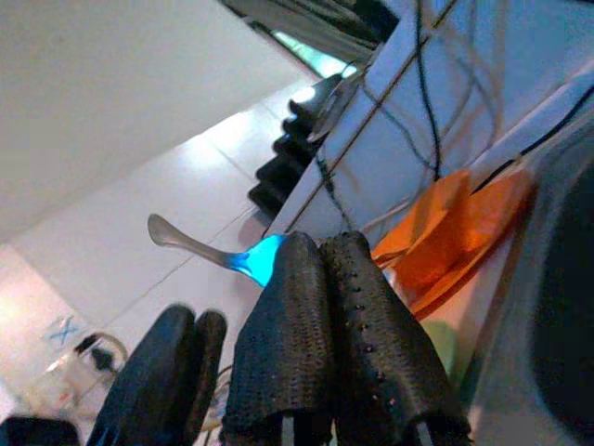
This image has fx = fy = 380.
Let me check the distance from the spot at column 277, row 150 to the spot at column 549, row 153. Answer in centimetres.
About 56cm, straight-line.

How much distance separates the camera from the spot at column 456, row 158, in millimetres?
Estimated at 570mm.

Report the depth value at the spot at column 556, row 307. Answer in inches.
The spot at column 556, row 307 sits about 10in away.

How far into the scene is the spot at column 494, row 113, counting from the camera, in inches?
Roughly 20in from the viewpoint.

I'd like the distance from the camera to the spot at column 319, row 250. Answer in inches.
Close to 4in.

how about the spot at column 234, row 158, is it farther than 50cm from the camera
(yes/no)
yes

